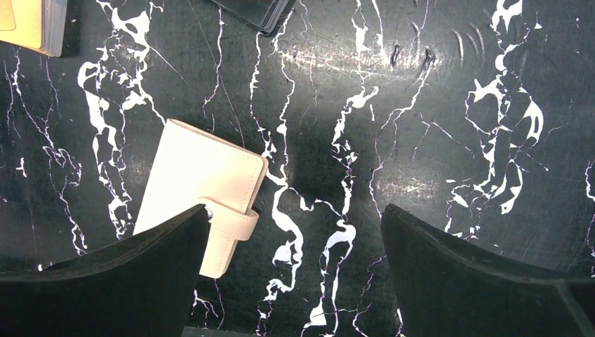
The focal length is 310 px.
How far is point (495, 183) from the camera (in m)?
0.213
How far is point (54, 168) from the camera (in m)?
0.241
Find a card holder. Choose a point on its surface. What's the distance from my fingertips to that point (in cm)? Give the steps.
Where the fingertips would meet: pixel (294, 210), depth ≈ 14.9 cm
Card holder: pixel (207, 172), depth ≈ 21.5 cm
Forward = object depth − fingertip depth = 21.5 − 14.9 = 6.6 cm
Right of the fingertips ≈ -6.2 cm
Down from the fingertips ≈ -1.9 cm
Total distance = √(forward² + right² + down²) = √(6.6² + (-6.2)² + (-1.9)²) = 9.3 cm
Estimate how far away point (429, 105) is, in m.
0.205
